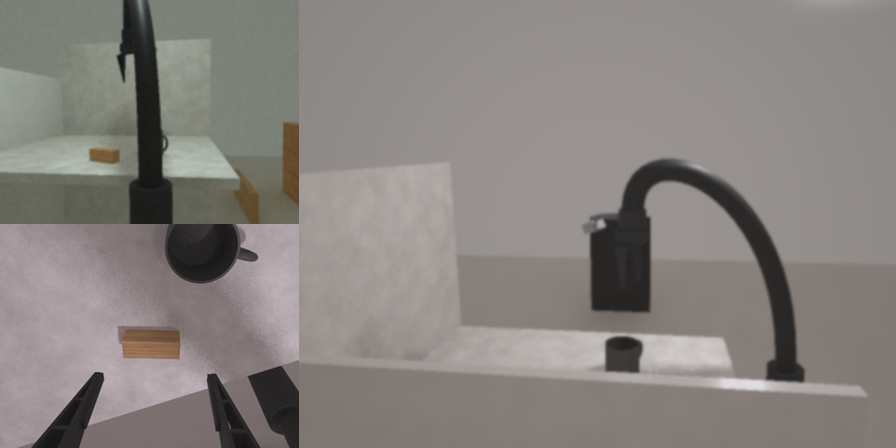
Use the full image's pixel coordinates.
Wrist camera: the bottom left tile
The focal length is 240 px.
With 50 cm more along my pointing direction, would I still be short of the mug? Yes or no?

No

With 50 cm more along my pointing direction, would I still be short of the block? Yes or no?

No

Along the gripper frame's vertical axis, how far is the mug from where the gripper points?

Up by 3.0 cm

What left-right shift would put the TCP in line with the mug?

Right by 5.8 cm

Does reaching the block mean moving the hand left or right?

Left

